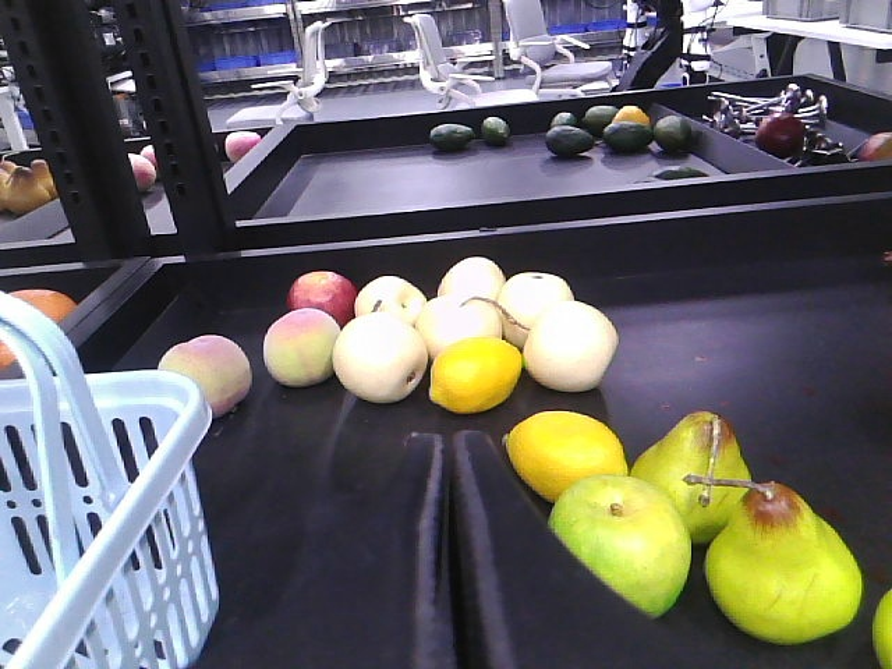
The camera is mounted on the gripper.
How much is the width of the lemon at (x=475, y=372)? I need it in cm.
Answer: 7.8
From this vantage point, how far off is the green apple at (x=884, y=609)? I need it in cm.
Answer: 35.2
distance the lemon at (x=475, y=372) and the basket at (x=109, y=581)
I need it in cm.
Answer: 35.6
